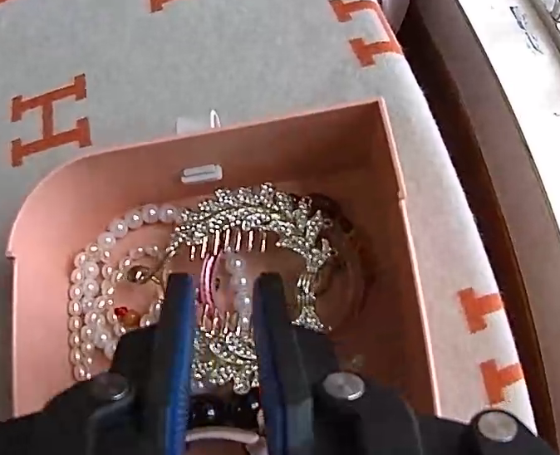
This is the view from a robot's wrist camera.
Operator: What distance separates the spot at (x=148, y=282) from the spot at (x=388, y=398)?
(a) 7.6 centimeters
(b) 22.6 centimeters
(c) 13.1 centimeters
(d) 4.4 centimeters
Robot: (c)
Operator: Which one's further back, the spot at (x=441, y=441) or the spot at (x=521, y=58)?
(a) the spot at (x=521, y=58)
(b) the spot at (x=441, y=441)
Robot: (a)
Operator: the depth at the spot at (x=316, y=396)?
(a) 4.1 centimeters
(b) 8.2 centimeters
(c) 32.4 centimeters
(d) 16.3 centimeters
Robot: (b)
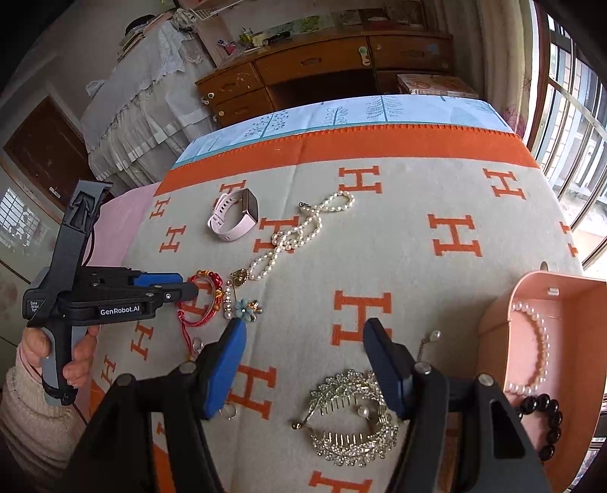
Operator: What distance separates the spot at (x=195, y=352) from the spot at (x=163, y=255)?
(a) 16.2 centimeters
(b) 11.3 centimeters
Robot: (a)
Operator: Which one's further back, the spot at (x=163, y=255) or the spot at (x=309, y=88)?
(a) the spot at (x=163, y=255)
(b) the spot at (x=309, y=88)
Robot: (b)
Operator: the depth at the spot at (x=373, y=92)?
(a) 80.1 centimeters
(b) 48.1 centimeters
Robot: (a)
